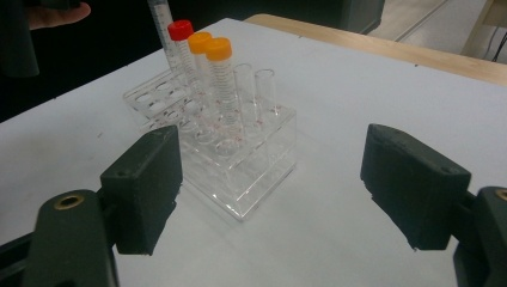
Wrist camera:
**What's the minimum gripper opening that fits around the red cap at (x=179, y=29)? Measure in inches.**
0.8 inches

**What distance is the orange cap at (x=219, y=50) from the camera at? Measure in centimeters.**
19.9 centimeters

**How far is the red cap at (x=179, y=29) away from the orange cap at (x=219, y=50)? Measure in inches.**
2.0 inches

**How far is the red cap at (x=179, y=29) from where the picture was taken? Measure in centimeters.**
22.1 centimeters

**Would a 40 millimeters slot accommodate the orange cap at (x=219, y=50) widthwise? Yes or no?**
Yes

